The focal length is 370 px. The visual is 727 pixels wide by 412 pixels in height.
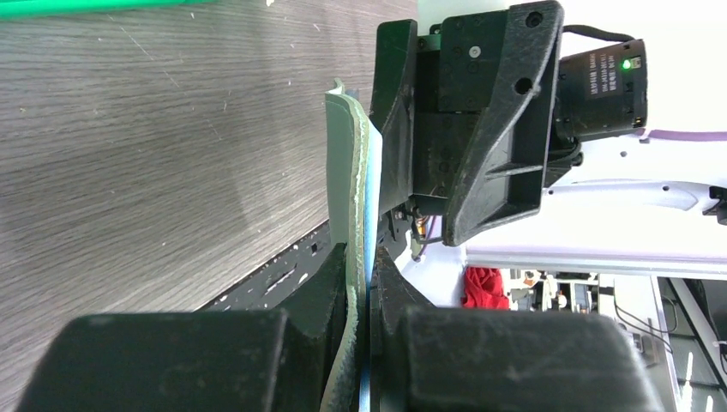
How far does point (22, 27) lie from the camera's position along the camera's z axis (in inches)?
6.06

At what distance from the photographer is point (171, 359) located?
3.1cm

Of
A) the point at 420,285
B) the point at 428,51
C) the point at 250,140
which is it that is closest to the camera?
the point at 428,51

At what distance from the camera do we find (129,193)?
0.192 metres

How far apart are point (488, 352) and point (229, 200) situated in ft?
0.798

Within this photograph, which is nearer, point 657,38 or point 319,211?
point 319,211

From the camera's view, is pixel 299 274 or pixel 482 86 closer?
pixel 482 86

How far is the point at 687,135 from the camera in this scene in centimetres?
30.2

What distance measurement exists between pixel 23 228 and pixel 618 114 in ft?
1.061

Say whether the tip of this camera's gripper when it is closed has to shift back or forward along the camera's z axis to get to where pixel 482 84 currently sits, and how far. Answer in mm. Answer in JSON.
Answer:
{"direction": "forward", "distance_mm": 48}

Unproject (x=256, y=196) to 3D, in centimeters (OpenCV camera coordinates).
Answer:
(-7.9, -0.9, 27.5)

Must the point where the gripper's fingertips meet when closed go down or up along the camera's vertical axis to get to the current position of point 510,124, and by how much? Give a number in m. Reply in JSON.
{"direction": "up", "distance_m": 0.054}

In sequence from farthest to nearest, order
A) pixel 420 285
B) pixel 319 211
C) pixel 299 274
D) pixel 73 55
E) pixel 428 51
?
1. pixel 420 285
2. pixel 319 211
3. pixel 299 274
4. pixel 428 51
5. pixel 73 55

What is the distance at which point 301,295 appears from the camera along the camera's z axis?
8.9cm

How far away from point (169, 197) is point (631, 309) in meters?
0.969

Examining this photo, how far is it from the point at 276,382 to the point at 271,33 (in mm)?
307

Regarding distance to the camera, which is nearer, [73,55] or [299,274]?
[73,55]

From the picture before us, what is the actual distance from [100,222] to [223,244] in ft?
0.254

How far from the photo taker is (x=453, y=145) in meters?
0.213

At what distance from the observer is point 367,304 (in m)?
0.090

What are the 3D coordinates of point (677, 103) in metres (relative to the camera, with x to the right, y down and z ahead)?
(0.538, -0.180, 0.626)

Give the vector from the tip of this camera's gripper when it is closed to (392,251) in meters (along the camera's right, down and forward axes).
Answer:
(0.041, 0.037, 0.334)

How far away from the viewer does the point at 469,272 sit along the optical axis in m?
0.868

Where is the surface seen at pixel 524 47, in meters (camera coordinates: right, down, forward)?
(0.074, -0.074, 0.169)

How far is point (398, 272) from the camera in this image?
0.351ft

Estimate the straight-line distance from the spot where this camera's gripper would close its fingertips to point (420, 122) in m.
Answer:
0.106

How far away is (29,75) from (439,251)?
61.3cm
